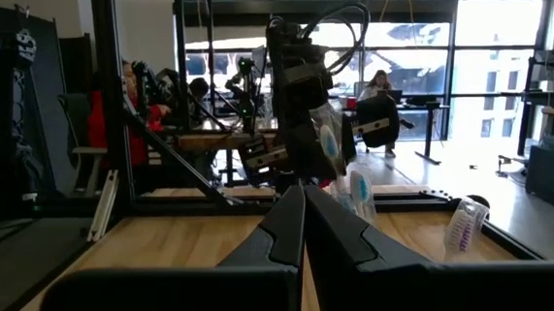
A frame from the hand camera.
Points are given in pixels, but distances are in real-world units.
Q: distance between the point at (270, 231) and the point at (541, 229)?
It's about 9.6 ft.

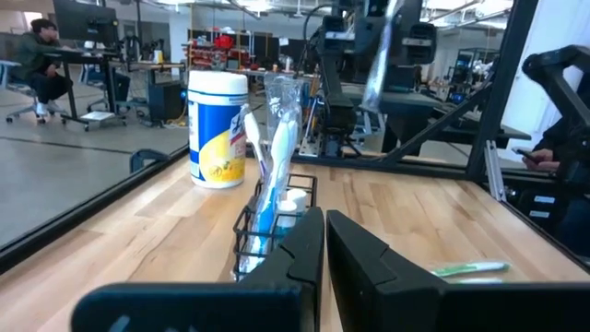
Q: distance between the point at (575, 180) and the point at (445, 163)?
It's about 0.9 ft.

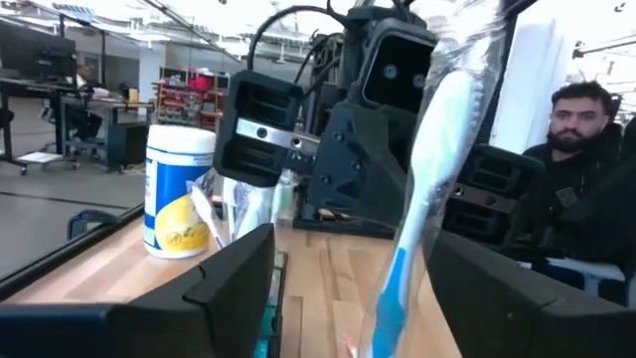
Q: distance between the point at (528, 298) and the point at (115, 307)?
It's about 0.2 ft.

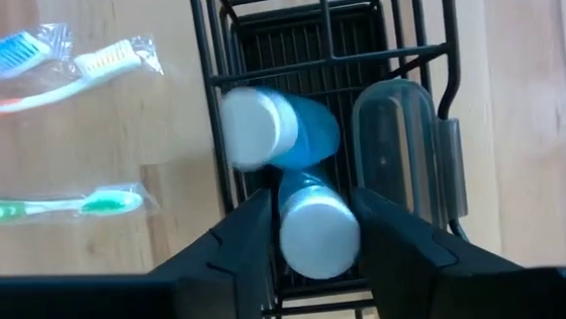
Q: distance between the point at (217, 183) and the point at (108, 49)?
It's about 0.3 ft.

